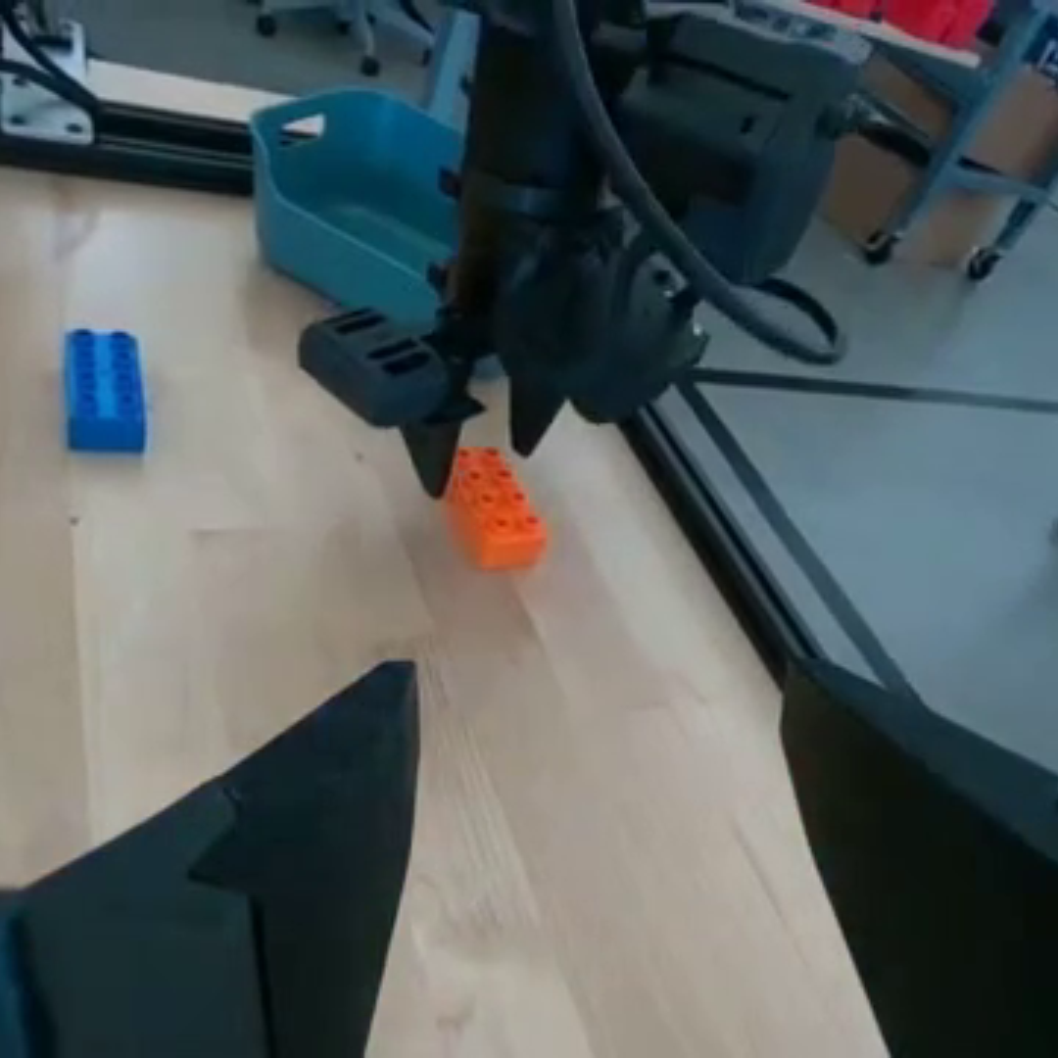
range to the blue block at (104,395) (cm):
41.3
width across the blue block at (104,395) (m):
0.033
